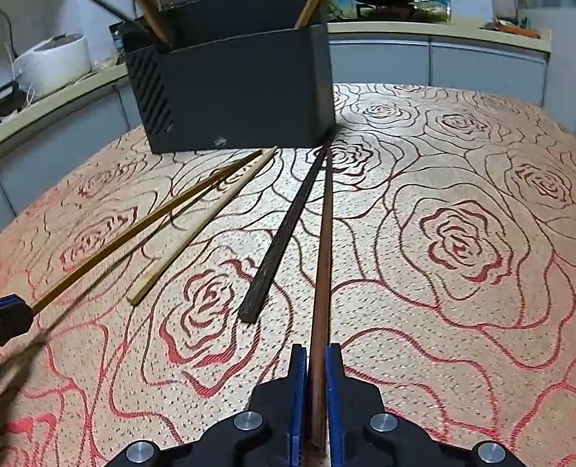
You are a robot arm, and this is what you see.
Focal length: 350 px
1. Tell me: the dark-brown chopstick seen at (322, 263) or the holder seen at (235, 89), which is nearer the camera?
The dark-brown chopstick.
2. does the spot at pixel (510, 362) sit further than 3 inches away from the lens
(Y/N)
Y.
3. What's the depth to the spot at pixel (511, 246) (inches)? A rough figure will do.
About 7 inches.
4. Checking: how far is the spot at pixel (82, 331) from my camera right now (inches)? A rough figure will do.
About 6 inches.
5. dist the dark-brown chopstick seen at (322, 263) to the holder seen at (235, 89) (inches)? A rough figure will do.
About 8 inches.
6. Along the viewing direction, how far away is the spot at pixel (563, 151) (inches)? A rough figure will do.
About 11 inches.
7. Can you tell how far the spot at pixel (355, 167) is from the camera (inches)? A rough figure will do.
About 11 inches.
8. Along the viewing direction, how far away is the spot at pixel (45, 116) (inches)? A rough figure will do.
About 25 inches.
